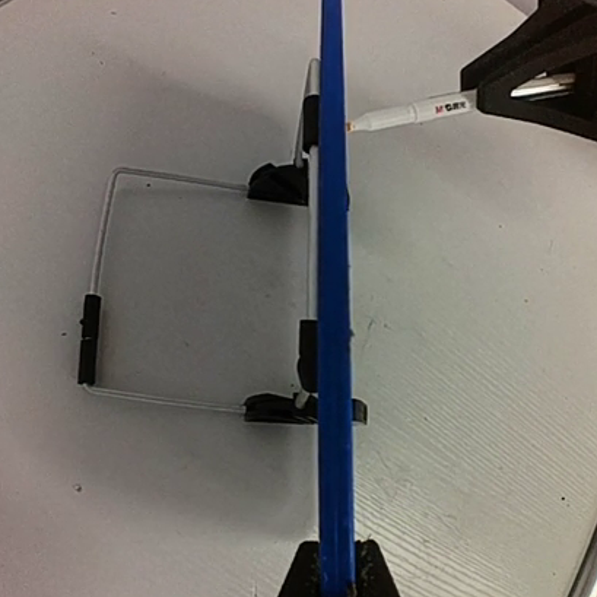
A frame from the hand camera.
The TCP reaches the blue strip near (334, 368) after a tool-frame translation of 2 millimetres left, 39 millimetres up and 12 millimetres forward.
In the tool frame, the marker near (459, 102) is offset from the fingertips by 50 millimetres right, 80 millimetres up and 160 millimetres forward.
